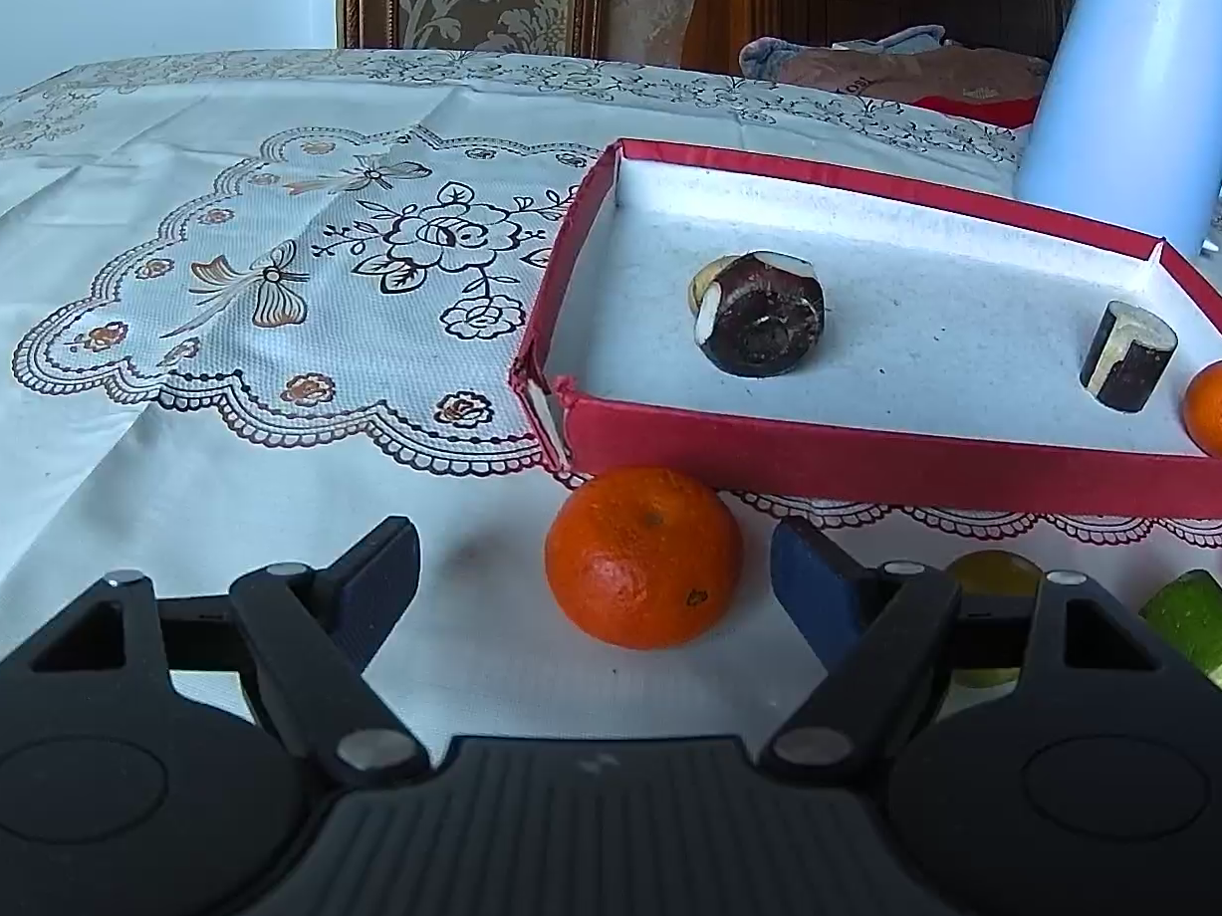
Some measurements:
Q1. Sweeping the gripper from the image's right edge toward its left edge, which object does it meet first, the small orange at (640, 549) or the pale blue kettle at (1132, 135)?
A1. the pale blue kettle

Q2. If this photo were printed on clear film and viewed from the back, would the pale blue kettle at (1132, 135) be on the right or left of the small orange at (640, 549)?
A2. left

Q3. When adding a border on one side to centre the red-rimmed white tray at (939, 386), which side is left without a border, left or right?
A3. left

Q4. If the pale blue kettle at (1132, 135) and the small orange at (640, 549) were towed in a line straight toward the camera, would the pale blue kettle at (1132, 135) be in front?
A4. no

